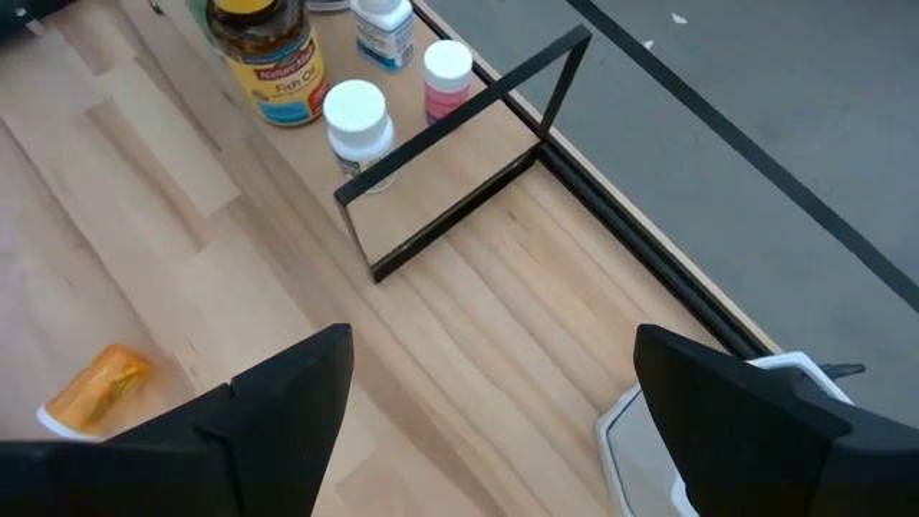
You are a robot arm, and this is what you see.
**Question:** How wide must the gripper open to fit around the white cap located at <448, 56>? Roughly is fine.
**Answer:** roughly 0.04 m

**Question:** Which is further into the scene, the small orange bottle located at <72, 415> or the white cylindrical blue-labelled bottle located at <394, 48>?
**Answer:** the white cylindrical blue-labelled bottle

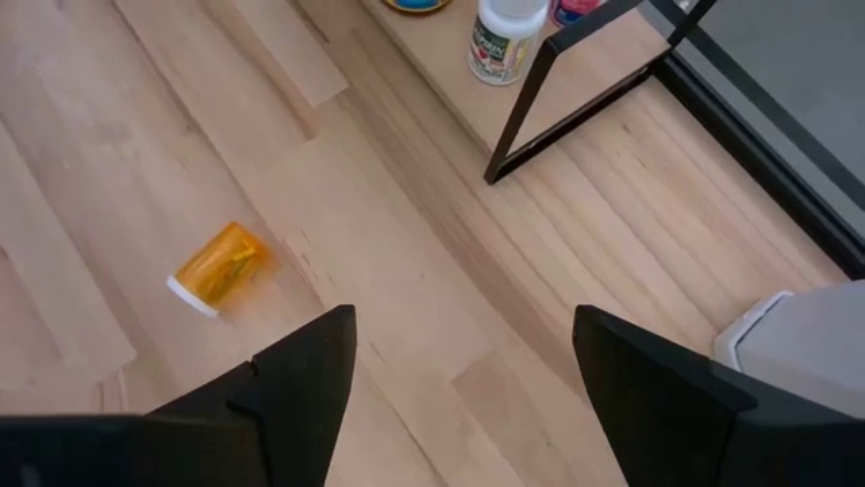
**Question:** How wide must the gripper open to fit around the small orange medicine bottle? Roughly is fine.
**Answer:** roughly 0.04 m

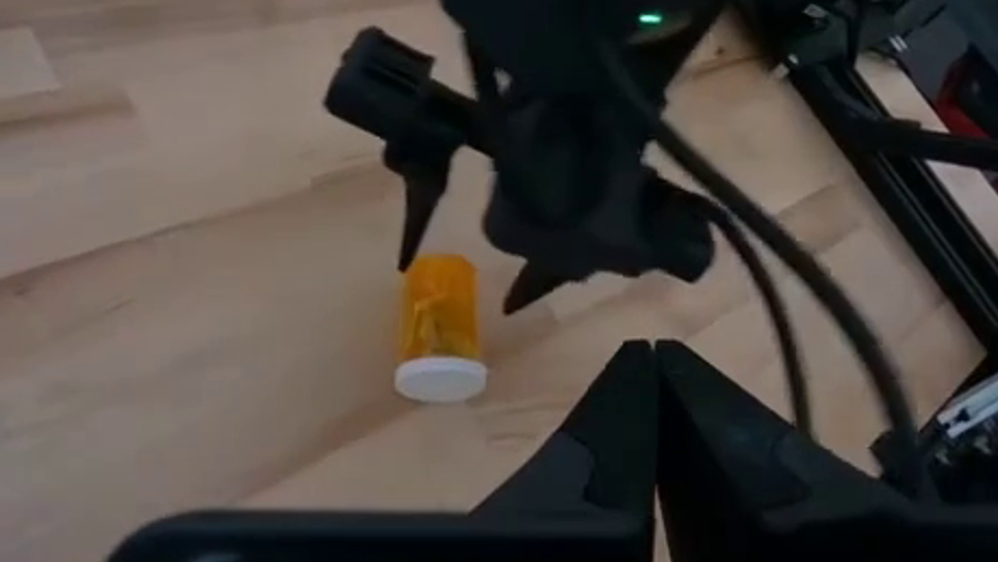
**Question:** How wide must the gripper open to fit around the small orange pill bottle? Roughly is fine.
**Answer:** roughly 0.04 m

